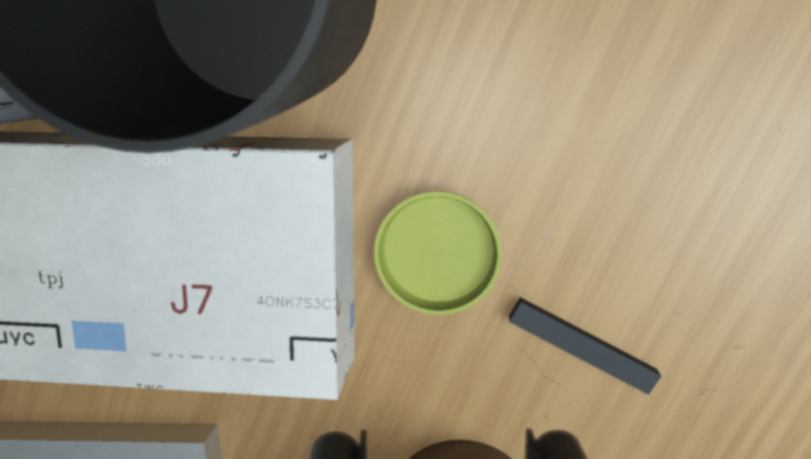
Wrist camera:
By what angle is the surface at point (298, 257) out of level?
0°.
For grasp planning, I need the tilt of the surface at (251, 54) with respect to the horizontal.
0°.
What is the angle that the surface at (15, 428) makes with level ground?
90°.
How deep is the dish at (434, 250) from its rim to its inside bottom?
0.006 m.
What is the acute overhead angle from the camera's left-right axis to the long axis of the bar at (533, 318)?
27°.
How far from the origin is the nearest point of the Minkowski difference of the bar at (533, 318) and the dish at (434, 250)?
0.013 m.
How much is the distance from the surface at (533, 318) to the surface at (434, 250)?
0.048 m.
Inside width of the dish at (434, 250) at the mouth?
0.047 m.
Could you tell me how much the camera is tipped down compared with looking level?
75°.
